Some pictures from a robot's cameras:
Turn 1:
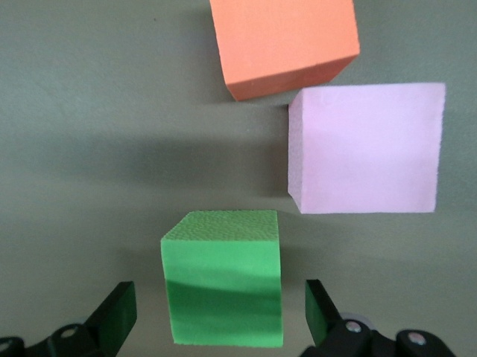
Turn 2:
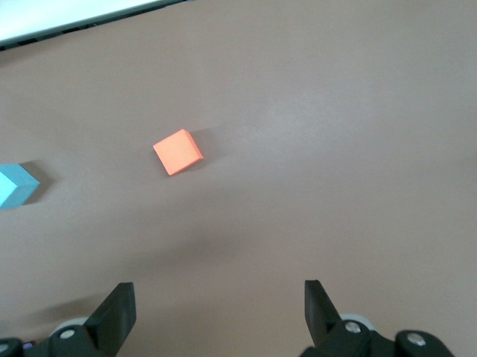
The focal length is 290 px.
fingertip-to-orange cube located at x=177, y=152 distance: 0.373 meters
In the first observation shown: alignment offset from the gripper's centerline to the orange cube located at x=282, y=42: 0.030 meters right, then 0.125 meters up
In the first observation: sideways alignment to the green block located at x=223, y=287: 0.003 meters right
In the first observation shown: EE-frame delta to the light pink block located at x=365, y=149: 0.068 meters right, then 0.077 meters up, then 0.024 meters back
